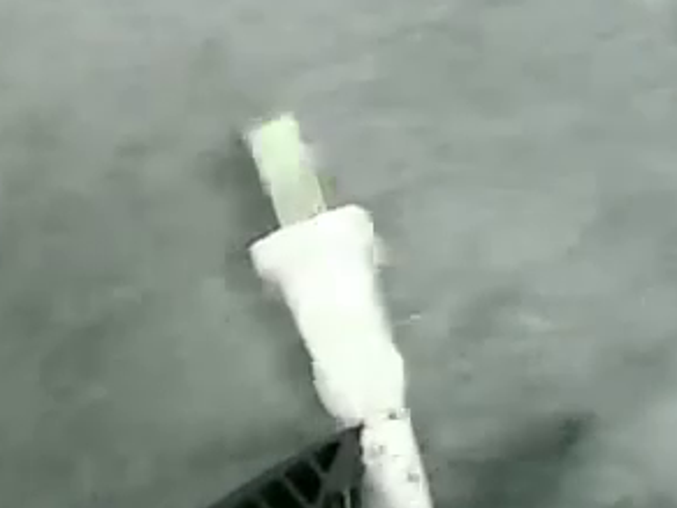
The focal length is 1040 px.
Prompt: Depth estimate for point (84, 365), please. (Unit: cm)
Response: 11.7 cm

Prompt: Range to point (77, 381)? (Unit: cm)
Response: 11.7 cm

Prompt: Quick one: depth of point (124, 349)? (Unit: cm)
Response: 11.6 cm

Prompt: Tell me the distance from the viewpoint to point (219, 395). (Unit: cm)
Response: 11.0 cm

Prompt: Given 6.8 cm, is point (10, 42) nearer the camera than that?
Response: no

